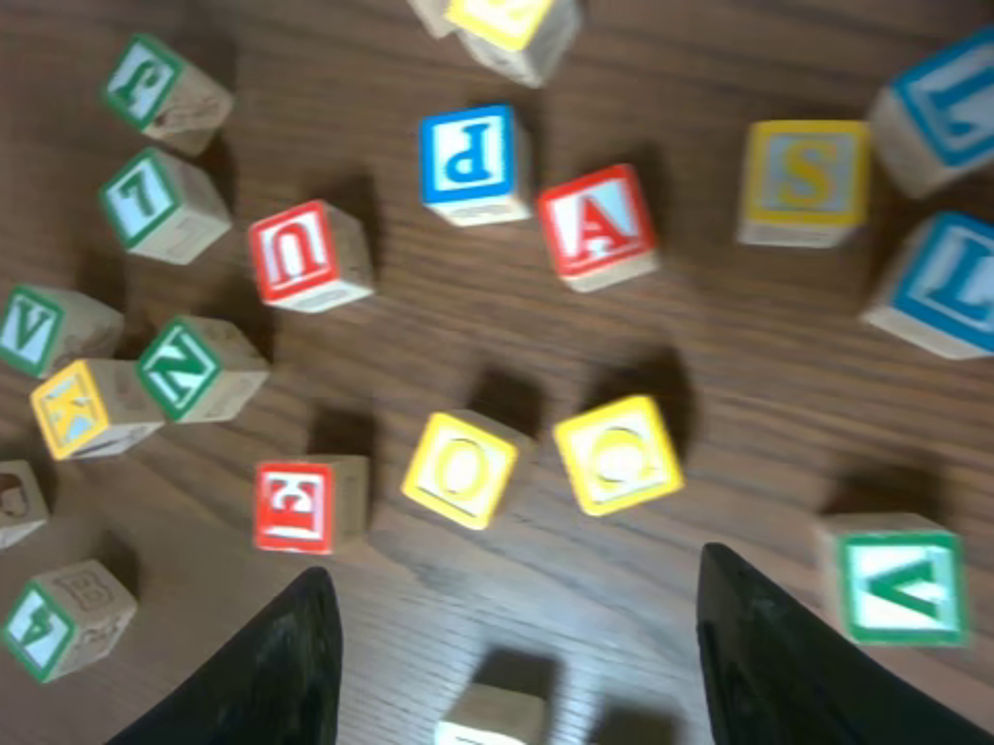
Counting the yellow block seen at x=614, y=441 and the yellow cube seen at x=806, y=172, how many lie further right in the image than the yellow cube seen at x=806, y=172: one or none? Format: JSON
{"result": "none"}

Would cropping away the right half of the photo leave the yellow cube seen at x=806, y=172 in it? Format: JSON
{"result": "no"}

